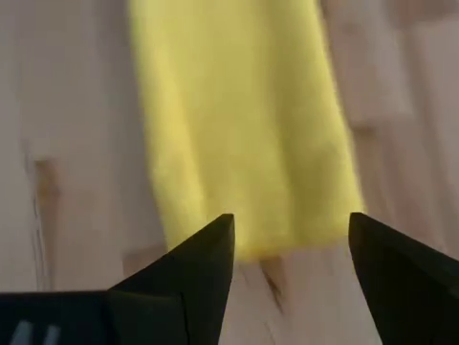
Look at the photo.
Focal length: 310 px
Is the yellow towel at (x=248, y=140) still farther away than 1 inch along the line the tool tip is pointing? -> Yes
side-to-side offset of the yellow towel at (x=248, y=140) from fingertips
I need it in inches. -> left: 0.8
